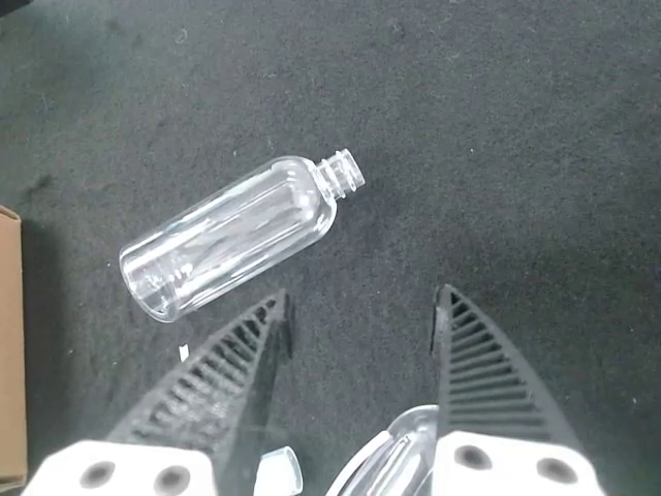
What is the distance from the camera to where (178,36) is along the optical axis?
0.311 meters

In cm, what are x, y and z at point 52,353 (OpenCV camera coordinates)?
(-14.3, 5.9, 24.6)

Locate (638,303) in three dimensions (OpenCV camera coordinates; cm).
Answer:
(12.3, 2.4, 18.4)

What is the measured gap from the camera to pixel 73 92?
0.318 m

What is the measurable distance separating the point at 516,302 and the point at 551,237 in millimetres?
33

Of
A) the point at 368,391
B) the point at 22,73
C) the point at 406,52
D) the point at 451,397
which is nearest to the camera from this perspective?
the point at 451,397

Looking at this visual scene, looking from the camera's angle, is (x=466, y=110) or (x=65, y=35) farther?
(x=65, y=35)

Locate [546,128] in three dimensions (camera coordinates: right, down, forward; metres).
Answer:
(0.104, -0.053, 0.220)

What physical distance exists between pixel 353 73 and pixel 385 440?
0.619 ft

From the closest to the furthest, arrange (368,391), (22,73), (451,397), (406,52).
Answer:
1. (451,397)
2. (368,391)
3. (406,52)
4. (22,73)

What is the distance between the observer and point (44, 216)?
28.4cm

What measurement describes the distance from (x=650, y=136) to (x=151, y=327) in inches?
9.80

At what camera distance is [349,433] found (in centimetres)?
19.3

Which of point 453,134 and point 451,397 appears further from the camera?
point 453,134

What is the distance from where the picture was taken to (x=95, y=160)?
0.950 feet

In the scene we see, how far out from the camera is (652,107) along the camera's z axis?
211mm

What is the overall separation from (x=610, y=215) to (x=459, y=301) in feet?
0.372

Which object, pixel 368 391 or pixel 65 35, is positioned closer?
pixel 368 391

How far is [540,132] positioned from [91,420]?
0.253 meters

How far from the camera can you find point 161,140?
0.281m

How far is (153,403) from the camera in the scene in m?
0.091

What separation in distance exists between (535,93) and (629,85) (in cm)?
4.1

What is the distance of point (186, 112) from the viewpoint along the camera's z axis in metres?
0.284
